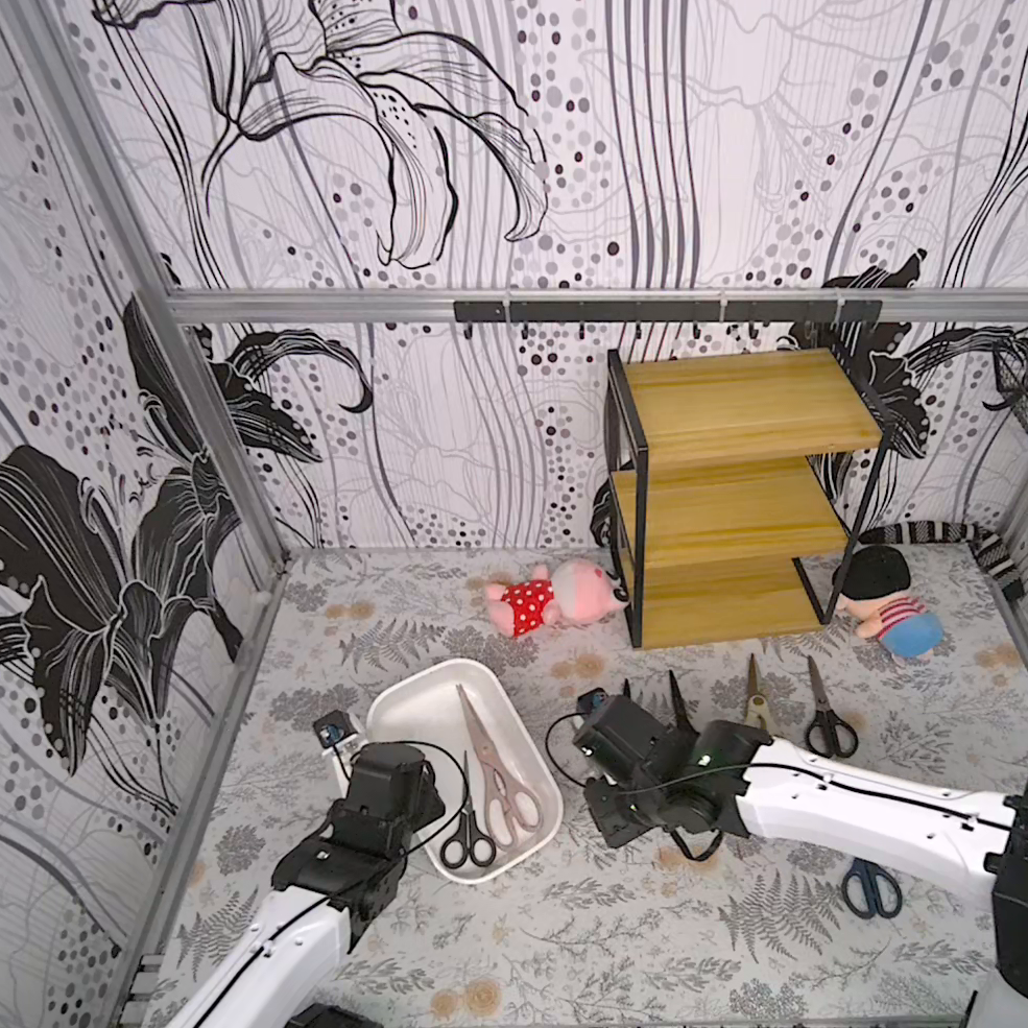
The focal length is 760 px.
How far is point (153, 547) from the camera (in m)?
0.95
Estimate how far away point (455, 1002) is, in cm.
81.3
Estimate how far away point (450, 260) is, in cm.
91.2
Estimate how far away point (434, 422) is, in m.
1.09
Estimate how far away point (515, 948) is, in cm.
85.0
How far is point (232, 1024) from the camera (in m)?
0.47
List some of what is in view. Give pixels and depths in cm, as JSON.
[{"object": "wooden shelf black frame", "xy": [740, 485], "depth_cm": 109.3}, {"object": "pink plush doll red dress", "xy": [576, 591], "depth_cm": 109.6}, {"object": "black hook rail", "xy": [463, 312], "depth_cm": 92.0}, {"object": "plush doll blue shorts", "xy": [875, 581], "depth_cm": 108.8}, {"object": "striped black white plush tail", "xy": [995, 552], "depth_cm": 122.8}]
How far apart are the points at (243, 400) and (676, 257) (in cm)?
62.3
